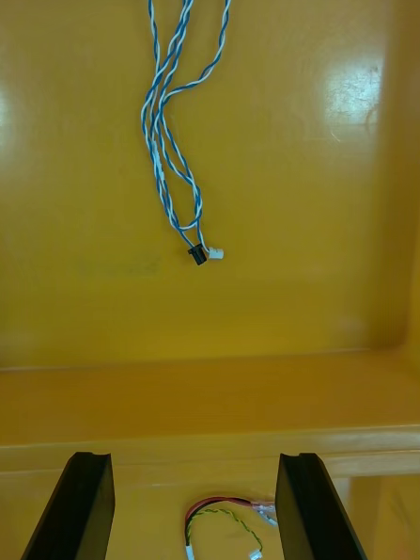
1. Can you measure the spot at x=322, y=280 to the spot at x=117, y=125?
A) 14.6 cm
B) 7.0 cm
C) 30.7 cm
A
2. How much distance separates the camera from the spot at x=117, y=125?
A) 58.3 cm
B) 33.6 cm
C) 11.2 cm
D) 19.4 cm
D
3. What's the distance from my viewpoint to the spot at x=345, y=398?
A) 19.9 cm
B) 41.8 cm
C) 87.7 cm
A
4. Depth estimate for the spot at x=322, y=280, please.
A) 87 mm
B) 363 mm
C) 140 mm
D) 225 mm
D
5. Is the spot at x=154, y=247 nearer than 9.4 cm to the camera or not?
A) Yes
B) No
B
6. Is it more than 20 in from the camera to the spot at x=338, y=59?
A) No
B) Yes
A
